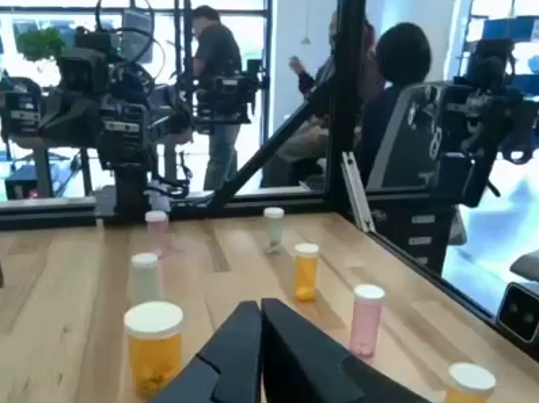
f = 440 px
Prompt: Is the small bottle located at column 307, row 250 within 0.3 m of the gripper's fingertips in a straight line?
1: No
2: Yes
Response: 1

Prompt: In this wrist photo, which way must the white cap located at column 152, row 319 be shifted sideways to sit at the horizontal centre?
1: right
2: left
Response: 1

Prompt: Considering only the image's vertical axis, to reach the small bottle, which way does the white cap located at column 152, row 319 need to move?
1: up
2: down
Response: 1

